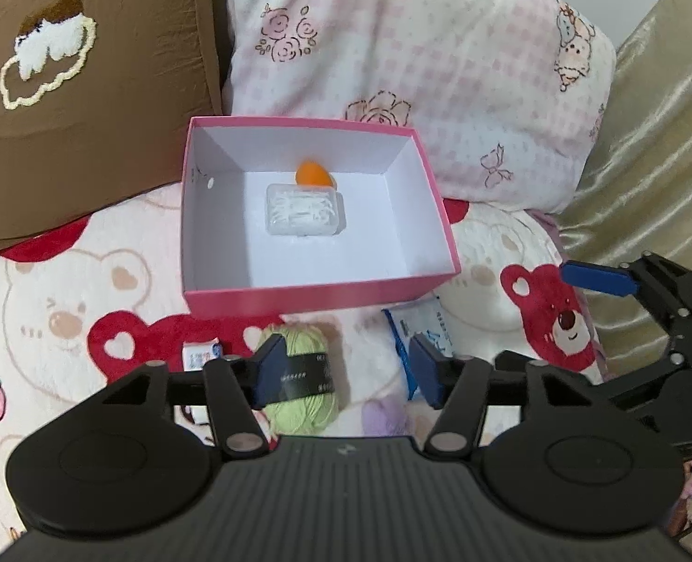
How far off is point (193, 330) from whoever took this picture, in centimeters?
36.0
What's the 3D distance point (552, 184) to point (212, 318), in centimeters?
57.8
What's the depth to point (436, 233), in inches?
15.8
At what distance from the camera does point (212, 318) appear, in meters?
0.367
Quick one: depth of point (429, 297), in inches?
18.3
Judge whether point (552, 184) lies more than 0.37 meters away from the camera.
yes
